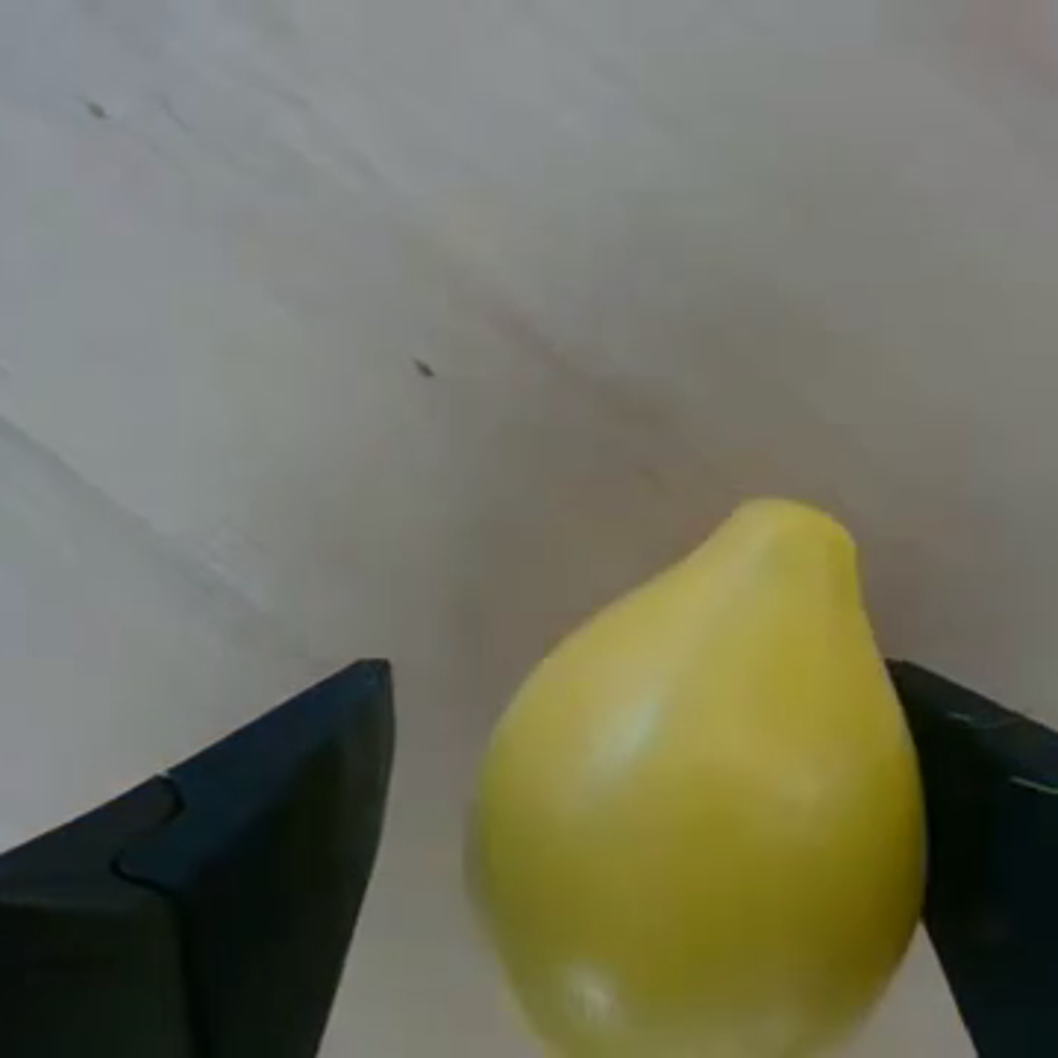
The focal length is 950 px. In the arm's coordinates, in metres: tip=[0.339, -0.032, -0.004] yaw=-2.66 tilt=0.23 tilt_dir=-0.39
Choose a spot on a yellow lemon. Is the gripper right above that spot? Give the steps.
Yellow lemon: pixel (697, 792)
Going straight down, the gripper lands at: (640, 702)
Gap right in the image ≈ 0.007 m
Gap up in the image ≈ 0.004 m
Image right, in the arm's axes = (cos(yaw), sin(yaw)) = (cos(-2.66), sin(-2.66)) = (-0.886, -0.463)
Image up, in the arm's axes = (-sin(yaw), cos(yaw)) = (0.463, -0.886)
Move = gap right × image right + gap up × image up = 0.007 × (-0.886, -0.463) + 0.004 × (0.463, -0.886) = (-0.004, -0.007) m
Goal = tip + move = (0.339, -0.032) + (-0.004, -0.007) = (0.335, -0.039) m
Length of the move = √((-0.004)² + (-0.007)²) = 0.008 m
Lined up (within 0.02 m)? 0.008 < 0.02, so yes
